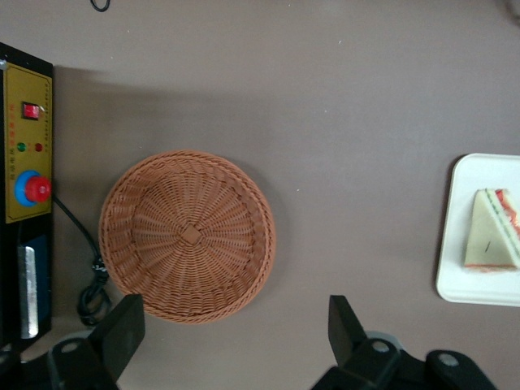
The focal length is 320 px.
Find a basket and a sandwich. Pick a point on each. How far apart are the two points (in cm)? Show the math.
Basket: pixel (188, 239), depth ~ 55.6 cm
Sandwich: pixel (493, 241), depth ~ 51.9 cm
Gap in the image plane ~ 51.3 cm
Depth gap = 55.6 - 51.9 = 3.7 cm
Straight-line distance = sqrt(gap in the image plane**2 + depth gap**2) = sqrt(51.3**2 + 3.7**2) = 51.4 cm
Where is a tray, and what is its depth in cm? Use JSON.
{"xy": [477, 171], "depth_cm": 53.8}
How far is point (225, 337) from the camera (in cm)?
59.8
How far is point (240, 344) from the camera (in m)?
0.60
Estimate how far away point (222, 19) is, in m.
0.52
